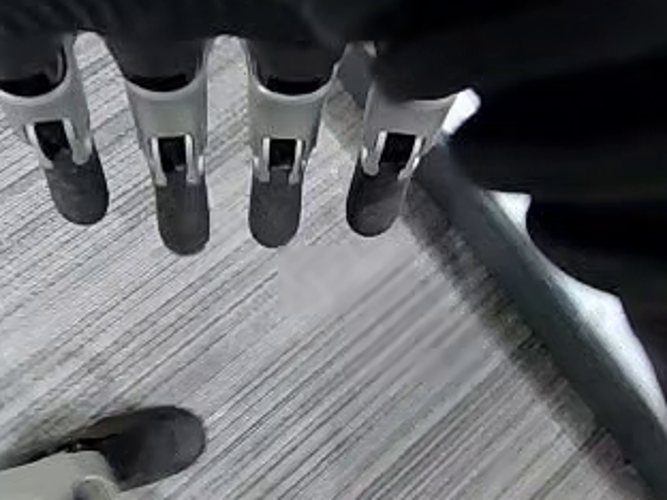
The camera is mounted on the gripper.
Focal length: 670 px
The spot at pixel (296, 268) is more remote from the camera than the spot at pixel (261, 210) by 46.4 cm.
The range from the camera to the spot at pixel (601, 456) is 71.2 cm.
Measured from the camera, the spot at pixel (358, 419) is 64.0 cm away.
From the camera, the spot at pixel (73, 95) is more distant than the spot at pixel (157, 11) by 4.9 cm.
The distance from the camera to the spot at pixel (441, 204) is 71.6 cm.
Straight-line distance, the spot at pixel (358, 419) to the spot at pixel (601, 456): 25.8 cm.
